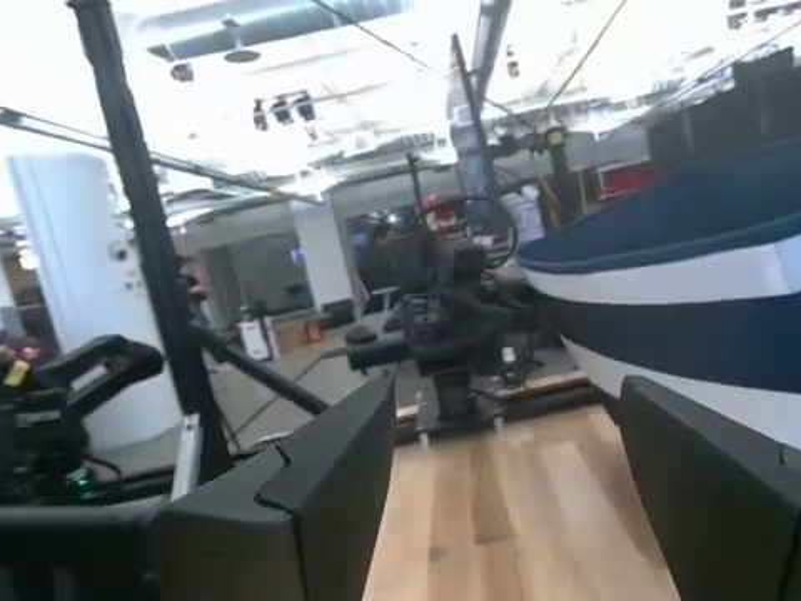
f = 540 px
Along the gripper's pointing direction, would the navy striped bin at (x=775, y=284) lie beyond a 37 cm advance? Nope
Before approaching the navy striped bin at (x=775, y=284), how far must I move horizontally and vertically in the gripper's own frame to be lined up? 16.1 cm right; 3.7 cm down
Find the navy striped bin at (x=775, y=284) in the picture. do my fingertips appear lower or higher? Lower
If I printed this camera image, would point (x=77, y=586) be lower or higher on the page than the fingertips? Lower
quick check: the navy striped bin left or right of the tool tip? Right
